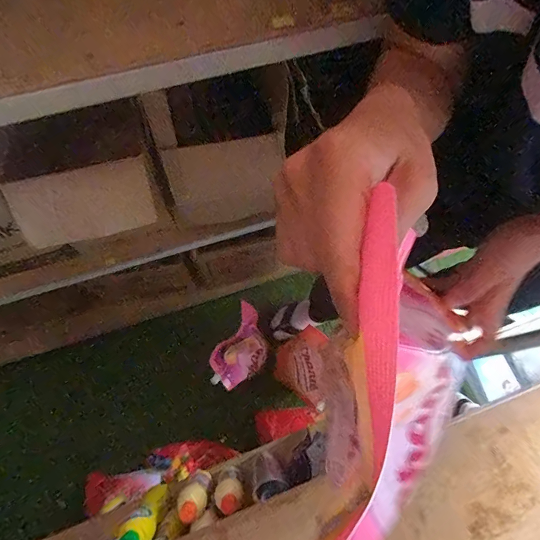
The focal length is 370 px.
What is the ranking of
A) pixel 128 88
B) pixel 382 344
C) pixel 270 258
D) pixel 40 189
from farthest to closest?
1. pixel 270 258
2. pixel 40 189
3. pixel 128 88
4. pixel 382 344

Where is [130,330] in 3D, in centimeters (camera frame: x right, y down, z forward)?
(-43.3, 18.8, 114.6)

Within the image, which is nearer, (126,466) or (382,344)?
(382,344)

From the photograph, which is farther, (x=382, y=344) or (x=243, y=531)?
(x=243, y=531)

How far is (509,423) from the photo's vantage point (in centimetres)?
43.7

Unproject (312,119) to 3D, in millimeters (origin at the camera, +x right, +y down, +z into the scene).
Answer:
(66, -233, 575)

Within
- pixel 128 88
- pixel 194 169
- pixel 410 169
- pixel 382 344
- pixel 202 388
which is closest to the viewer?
pixel 382 344

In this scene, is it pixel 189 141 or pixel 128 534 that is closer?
pixel 189 141

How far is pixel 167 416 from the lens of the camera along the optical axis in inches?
46.11

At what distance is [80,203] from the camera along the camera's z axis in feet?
1.768

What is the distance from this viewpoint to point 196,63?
0.385 meters

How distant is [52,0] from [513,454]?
0.722 meters

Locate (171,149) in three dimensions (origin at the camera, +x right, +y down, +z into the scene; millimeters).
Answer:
(-145, -179, 547)

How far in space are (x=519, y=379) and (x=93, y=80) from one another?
90.8cm

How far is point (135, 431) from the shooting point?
1.135 m

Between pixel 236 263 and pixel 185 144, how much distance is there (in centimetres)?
53.8

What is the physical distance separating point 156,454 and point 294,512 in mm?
778

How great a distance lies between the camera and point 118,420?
113.5 cm

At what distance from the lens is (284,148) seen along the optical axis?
0.599 metres

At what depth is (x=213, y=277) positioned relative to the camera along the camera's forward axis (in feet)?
3.593

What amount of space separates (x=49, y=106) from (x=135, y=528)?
2.207 feet

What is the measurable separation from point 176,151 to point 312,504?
49.9 centimetres

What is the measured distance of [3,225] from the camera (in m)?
0.567
